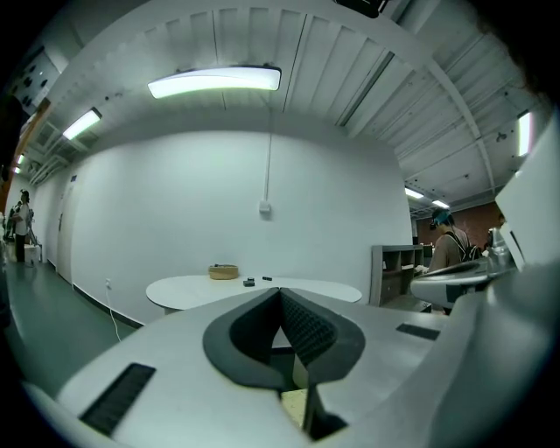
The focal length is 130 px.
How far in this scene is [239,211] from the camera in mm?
1087

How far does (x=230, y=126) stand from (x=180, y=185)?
84.4 centimetres

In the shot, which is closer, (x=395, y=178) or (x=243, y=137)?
(x=243, y=137)

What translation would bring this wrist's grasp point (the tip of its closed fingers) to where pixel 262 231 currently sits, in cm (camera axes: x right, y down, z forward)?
(-16.0, 1.2, 98.5)

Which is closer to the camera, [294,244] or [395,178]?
[294,244]

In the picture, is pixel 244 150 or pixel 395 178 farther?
pixel 395 178

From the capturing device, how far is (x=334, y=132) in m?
1.49

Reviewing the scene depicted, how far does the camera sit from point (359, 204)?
4.394 feet

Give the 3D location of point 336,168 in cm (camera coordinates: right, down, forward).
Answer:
(62.4, -62.4, 136.6)

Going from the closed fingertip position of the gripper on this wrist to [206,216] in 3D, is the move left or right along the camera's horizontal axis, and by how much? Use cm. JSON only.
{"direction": "left", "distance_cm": 63.1}

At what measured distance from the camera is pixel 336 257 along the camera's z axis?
1.18 m

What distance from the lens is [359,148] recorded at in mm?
1528

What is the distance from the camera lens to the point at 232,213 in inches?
42.29

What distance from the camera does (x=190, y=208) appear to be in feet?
3.31

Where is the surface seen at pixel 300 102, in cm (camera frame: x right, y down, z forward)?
(24.3, -151.5, 130.5)

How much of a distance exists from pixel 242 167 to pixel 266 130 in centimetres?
55.9

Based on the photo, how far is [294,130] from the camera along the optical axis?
4.467 ft

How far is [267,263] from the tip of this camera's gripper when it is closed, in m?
0.99

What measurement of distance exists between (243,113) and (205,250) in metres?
1.59

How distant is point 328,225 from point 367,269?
66.3cm

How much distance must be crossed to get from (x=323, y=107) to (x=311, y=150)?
718mm

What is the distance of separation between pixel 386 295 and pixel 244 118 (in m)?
2.56

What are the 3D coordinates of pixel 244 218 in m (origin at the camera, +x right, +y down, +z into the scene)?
(-0.306, -0.045, 1.085)

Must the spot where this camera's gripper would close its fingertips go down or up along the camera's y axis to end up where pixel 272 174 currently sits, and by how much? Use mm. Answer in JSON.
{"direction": "up", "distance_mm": 518}

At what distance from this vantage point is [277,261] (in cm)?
107.5
